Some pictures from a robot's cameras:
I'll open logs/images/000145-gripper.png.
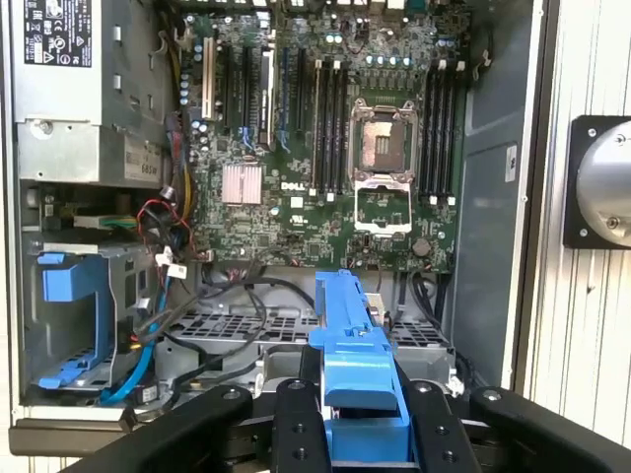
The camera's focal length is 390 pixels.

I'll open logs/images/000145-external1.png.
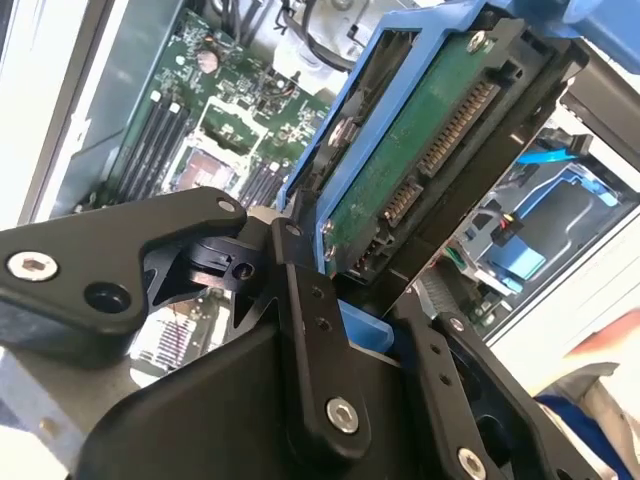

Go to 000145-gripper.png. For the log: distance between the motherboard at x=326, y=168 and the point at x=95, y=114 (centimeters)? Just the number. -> 23.4
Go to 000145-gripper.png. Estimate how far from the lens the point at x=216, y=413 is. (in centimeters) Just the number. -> 9.1
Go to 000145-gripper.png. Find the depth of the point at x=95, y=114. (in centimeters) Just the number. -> 29.3
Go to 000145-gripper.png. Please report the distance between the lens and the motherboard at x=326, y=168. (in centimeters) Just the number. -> 44.1
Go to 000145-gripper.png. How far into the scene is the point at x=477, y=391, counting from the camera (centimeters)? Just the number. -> 10.4
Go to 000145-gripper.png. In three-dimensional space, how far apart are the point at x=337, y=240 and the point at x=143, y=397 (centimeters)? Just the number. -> 25.1
